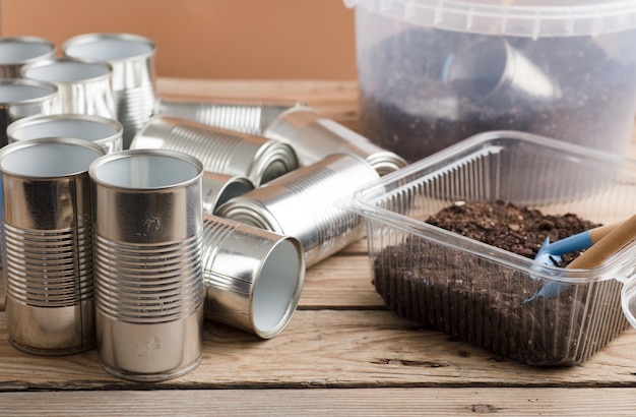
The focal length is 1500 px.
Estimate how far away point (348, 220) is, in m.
1.098
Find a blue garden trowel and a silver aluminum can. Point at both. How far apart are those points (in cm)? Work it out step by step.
Blue garden trowel: at (564, 248), depth ~ 99.4 cm
Silver aluminum can: at (147, 262), depth ~ 90.9 cm
Gap in the image plane ~ 26.7 cm
Depth gap = 99.4 - 90.9 = 8.5 cm
Straight-line distance = sqrt(gap in the image plane**2 + depth gap**2) = sqrt(26.7**2 + 8.5**2) = 28.0 cm
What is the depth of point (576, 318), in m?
0.936
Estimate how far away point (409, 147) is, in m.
1.224
